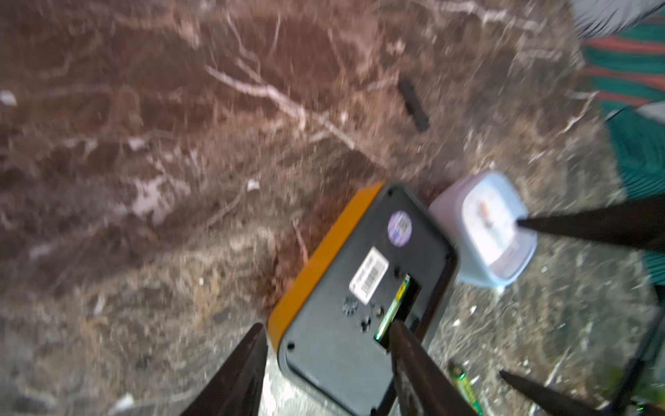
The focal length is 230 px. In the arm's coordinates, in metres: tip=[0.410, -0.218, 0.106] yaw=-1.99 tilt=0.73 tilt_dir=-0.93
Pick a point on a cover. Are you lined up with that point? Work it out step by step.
Cover: pixel (413, 104)
Going straight down, the gripper lands at: (283, 294)
Offset right in the picture: about 0.136 m
Offset up in the picture: about 0.169 m
Picture right, in the arm's axes = (cos(yaw), sin(yaw)) = (cos(-1.99), sin(-1.99)) = (-0.407, -0.913)
Picture up, in the arm's axes = (-sin(yaw), cos(yaw)) = (0.913, -0.407)
Move = offset right * picture right + offset up * picture up = 0.136 * (-0.407, -0.913) + 0.169 * (0.913, -0.407) = (0.099, -0.193) m
New position = tip + move = (0.410, -0.218) + (0.099, -0.193) = (0.509, -0.411) m
Length of the move = sqrt(0.099^2 + (-0.193)^2) = 0.217 m
Lined up (within 0.02 m)? 0.217 >= 0.02, so no
